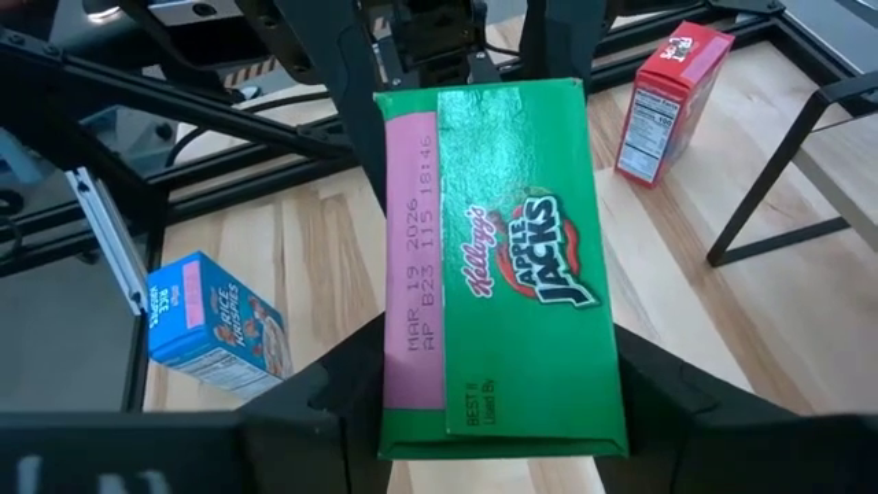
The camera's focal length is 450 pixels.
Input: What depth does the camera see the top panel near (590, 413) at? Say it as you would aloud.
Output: seventy-three millimetres
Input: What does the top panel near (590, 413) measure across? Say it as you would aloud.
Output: twenty-nine millimetres
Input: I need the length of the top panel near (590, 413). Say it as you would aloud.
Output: sixty-six millimetres
